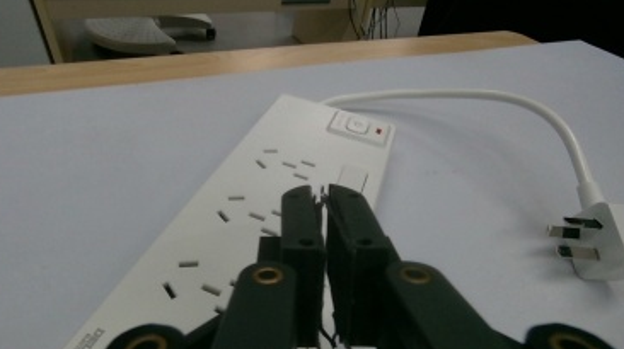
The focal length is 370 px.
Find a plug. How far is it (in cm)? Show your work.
Location: (600, 234)
Edge pixels: (595, 203), (595, 280)
Apparent size = 280 - 203 = 77 px
Actual size: about 4.0 cm
Depth = focal length * actual size / apparent size = 370 * 4.0 / 77 = 19.2 cm
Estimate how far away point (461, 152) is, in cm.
28.1
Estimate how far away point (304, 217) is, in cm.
8.9
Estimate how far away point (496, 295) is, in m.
0.19
